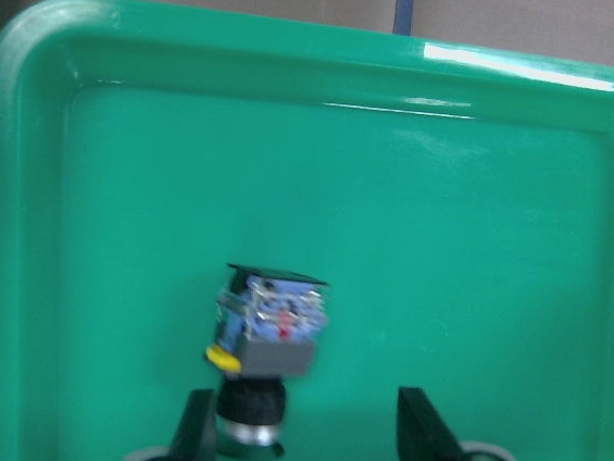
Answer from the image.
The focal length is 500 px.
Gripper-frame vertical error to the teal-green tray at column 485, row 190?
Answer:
71 mm up
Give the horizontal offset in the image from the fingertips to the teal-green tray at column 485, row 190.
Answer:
96 mm right
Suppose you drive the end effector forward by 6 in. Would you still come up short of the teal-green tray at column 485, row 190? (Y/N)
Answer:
N
